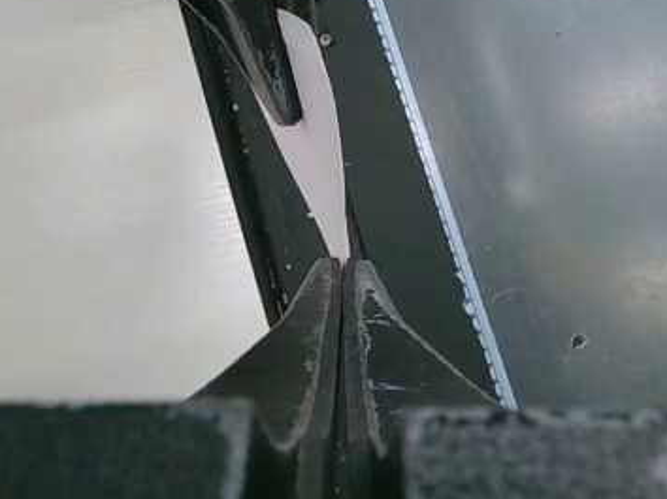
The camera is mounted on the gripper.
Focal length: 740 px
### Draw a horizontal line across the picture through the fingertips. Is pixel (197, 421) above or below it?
Pixel (197, 421) appears below the fingertips in the picture.

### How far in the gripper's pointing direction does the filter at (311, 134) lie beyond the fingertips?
48 mm from the fingertips.

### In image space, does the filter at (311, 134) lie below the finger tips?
No.

